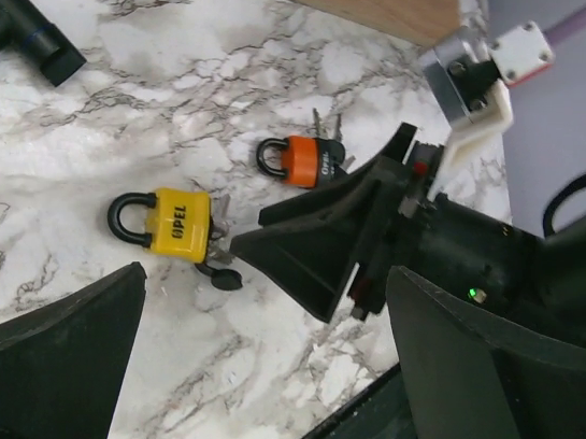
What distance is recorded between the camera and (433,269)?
0.216 metres

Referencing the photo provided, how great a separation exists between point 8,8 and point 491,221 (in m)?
0.278

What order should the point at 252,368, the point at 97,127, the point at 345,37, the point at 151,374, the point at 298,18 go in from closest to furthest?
the point at 97,127 < the point at 151,374 < the point at 252,368 < the point at 298,18 < the point at 345,37

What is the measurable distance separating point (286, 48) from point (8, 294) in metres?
0.288

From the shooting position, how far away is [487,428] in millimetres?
77

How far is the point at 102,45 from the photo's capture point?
0.880 ft

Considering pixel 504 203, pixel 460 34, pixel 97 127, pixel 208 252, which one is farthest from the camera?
pixel 504 203

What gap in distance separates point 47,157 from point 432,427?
0.245 m

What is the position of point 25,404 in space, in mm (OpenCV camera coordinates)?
(-51, 35, 78)

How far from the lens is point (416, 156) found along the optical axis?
0.711 feet

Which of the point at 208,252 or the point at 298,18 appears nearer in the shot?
the point at 208,252

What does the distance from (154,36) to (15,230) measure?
0.523 ft

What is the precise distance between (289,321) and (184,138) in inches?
7.10

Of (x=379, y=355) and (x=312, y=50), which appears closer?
(x=312, y=50)

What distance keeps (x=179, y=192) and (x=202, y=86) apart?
92mm

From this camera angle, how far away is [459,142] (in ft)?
0.639

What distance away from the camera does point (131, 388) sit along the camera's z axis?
0.904 ft

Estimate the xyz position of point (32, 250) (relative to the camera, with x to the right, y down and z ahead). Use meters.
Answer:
(-0.151, 0.018, 0.239)

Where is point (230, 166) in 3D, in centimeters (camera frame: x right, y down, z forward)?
(-5.0, -4.2, 33.3)

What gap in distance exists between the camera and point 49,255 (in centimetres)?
24.5

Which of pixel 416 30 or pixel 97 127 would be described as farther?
pixel 416 30

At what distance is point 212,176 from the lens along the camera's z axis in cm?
32.2

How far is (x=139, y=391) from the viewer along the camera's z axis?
0.280 m
